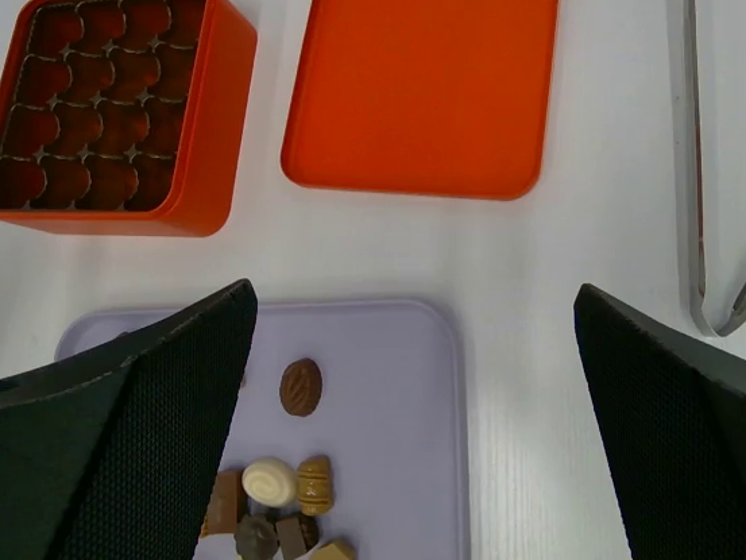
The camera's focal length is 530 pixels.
- true width of the chocolate at x=302, y=377 (inches): 1.0
